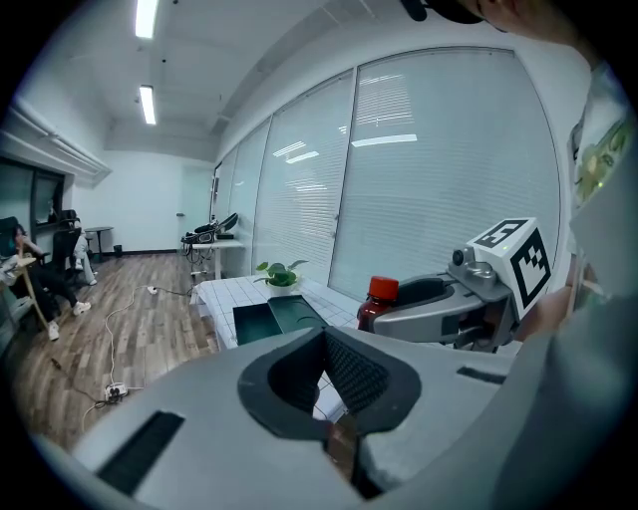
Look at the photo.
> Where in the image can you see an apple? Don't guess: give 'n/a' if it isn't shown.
n/a
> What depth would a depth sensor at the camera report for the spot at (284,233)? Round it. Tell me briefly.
The camera is separated from the spot at (284,233) by 48 in.
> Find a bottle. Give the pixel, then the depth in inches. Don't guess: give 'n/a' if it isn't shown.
(376,302), 6 in
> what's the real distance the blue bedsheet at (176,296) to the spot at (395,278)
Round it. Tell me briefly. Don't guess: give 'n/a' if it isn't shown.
n/a
